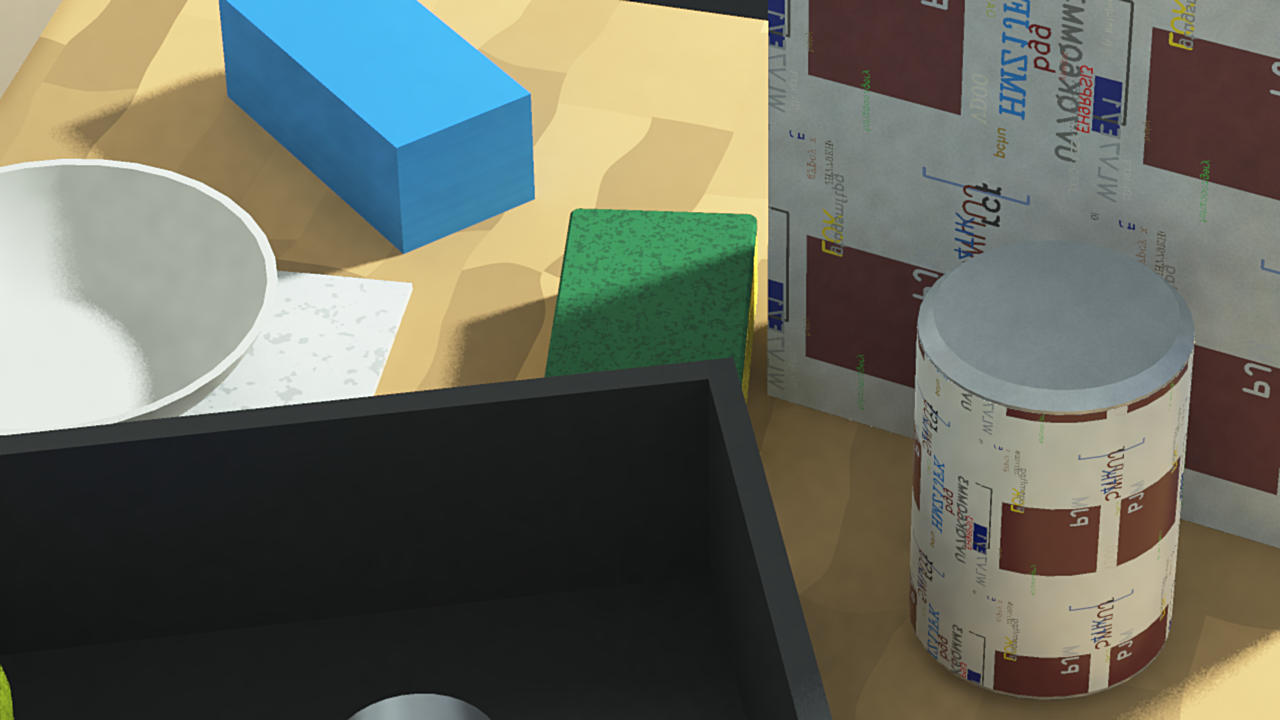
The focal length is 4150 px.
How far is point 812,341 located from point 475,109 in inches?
5.76

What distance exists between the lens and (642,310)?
124.2 cm

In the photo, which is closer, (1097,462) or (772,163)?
(1097,462)

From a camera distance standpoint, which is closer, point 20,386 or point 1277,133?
point 1277,133

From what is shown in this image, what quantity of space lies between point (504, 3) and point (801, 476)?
0.902ft

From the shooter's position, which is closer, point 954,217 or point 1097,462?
point 1097,462

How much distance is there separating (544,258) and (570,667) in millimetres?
196

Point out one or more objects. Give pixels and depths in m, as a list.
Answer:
- block [384, 110]: 1.310 m

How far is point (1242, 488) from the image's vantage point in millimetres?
1192

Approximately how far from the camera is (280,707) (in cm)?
114.9

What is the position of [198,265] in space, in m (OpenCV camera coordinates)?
(-0.137, -0.029, 1.284)

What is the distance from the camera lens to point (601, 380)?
1146 mm

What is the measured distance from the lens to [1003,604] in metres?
1.127

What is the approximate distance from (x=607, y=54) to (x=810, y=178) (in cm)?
22.1

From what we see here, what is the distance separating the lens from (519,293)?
1302mm

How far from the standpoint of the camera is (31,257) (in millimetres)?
1297

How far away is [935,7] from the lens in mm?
1144

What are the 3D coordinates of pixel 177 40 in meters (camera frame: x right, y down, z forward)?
(-0.158, -0.109, 1.419)
